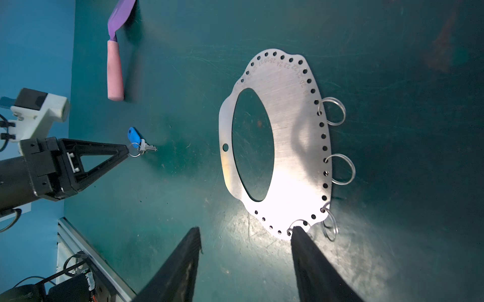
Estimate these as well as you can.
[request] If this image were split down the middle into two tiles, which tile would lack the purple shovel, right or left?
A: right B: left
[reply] A
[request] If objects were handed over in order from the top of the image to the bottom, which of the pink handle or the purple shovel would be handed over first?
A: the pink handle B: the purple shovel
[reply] B
